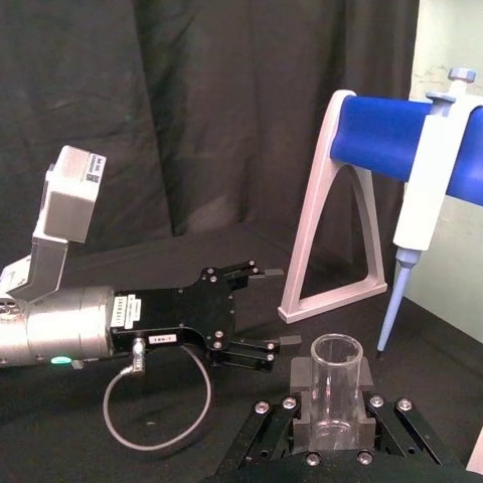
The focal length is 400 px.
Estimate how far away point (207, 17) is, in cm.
64.6
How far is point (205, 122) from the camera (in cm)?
70.4
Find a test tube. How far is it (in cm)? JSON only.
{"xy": [336, 352], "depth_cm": 14.7}
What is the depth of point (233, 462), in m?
0.111
